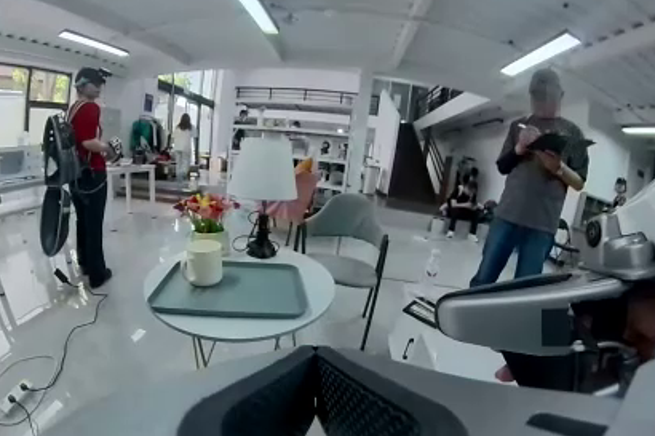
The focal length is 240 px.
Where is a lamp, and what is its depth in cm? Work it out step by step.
Position in the image: (264, 170)
Edge pixels: (234, 198), (296, 198)
Span in pixels = 296 - 234 = 62 px
Actual span: about 17.4 cm
Depth = focal length * actual span / span in pixels = 240 * 17.4 / 62 = 67.4 cm
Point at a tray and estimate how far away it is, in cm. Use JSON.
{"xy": [253, 289], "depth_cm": 55.5}
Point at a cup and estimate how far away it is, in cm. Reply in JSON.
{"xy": [203, 257], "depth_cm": 50.7}
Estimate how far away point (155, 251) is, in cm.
210.8
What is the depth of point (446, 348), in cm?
71.9
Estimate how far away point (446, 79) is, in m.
3.390
